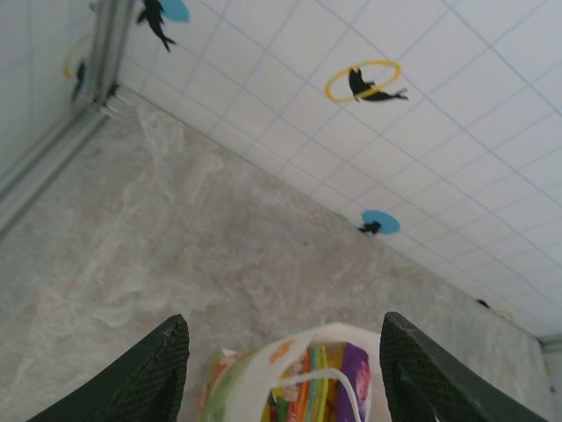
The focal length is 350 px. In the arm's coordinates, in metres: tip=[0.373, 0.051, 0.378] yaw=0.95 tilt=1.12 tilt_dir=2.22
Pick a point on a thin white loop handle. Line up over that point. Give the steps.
Thin white loop handle: at (328, 373)
Spot straight below the gripper: (105, 400)
Offset right in the image ≈ 0.122 m
Offset up in the image ≈ 0.010 m
Image right, in the arm's axes = (cos(yaw), sin(yaw)) = (cos(0.95), sin(0.95)) = (0.582, 0.813)
Image up, in the arm's axes = (-sin(yaw), cos(yaw)) = (-0.813, 0.582)
Move = offset right * image right + offset up * image up = 0.122 * (0.582, 0.813) + 0.010 * (-0.813, 0.582) = (0.063, 0.105) m
New position = tip + move = (0.373, 0.051) + (0.063, 0.105) = (0.436, 0.156) m
Distance to move = sqrt(0.063^2 + 0.105^2) = 0.122 m
Lined up before the move (within 0.02 m)? 0.122 >= 0.02, so no
